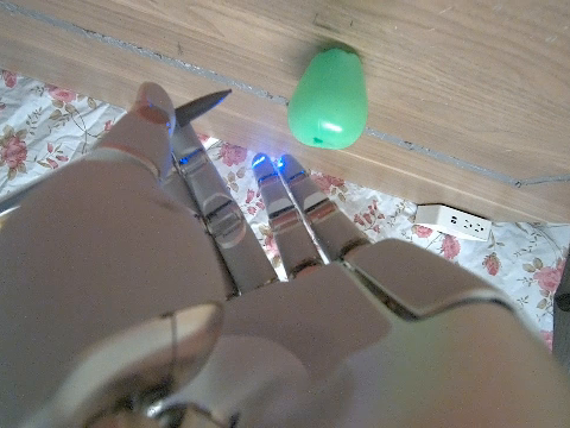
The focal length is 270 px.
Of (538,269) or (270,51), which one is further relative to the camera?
(538,269)

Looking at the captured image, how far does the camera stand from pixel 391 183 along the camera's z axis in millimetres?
577

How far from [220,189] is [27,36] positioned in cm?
44.0

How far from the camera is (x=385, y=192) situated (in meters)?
0.656

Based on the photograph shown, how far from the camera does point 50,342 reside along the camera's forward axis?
34 millimetres

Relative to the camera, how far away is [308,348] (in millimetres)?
57

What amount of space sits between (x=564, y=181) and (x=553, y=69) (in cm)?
24.0

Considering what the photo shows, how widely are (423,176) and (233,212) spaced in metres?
0.456

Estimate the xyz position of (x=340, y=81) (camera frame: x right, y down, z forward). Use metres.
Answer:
(0.043, -0.098, 0.223)

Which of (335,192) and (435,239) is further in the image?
(435,239)

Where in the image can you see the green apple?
(327, 98)

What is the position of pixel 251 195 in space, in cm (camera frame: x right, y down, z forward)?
(-7.7, -3.7, 58.2)

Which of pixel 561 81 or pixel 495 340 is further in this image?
pixel 561 81

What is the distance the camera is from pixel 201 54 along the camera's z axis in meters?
0.288

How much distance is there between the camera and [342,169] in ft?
1.856

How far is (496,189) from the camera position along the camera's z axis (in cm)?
46.7

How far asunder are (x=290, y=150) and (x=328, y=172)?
0.410 feet

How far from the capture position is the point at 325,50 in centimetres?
24.2
